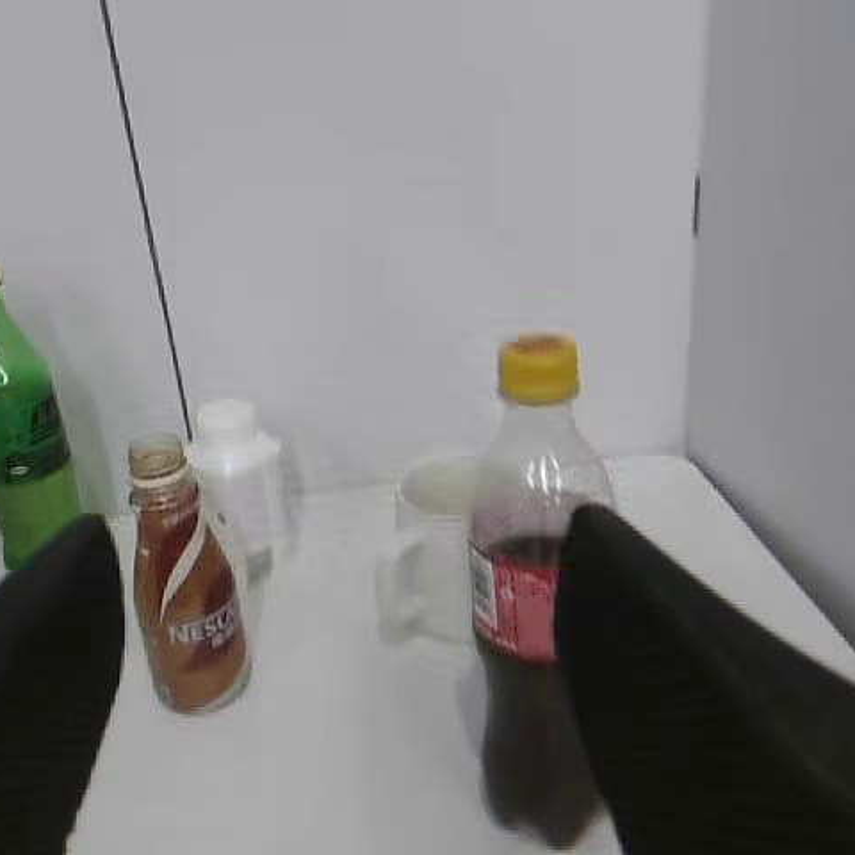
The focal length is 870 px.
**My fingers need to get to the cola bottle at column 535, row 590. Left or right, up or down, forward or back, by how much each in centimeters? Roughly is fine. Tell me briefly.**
Head 8 cm right, 15 cm down and 19 cm forward.

